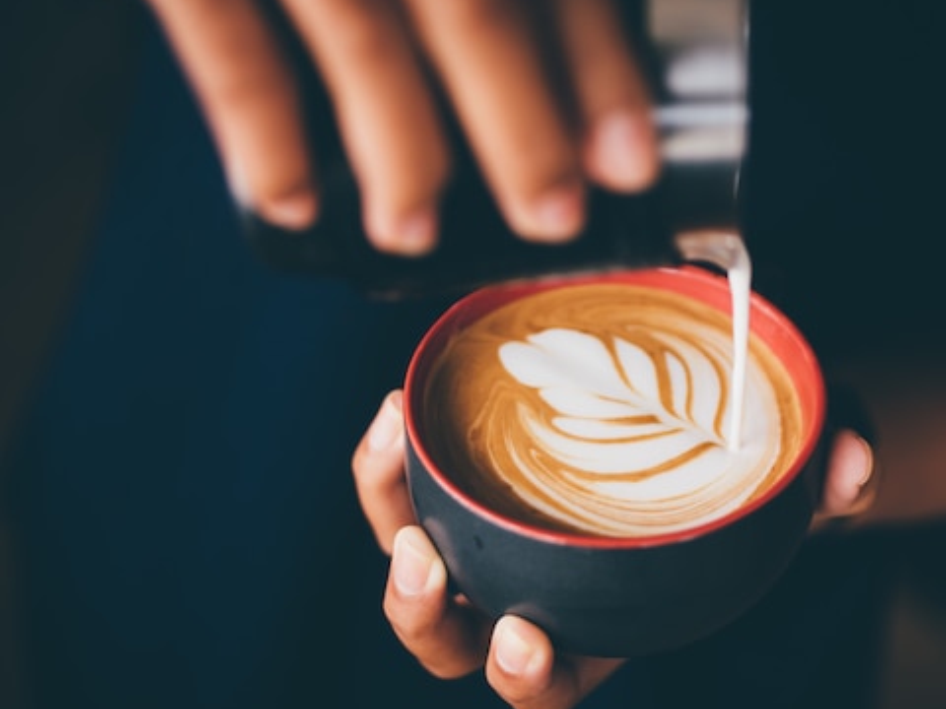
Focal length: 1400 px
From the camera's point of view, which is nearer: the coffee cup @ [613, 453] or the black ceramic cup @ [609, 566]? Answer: The black ceramic cup
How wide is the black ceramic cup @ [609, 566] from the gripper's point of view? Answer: 3 inches
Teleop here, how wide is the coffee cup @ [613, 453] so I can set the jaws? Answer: 4 inches
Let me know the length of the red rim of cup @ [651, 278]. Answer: 4 inches
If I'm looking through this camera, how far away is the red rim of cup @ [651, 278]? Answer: 15 inches
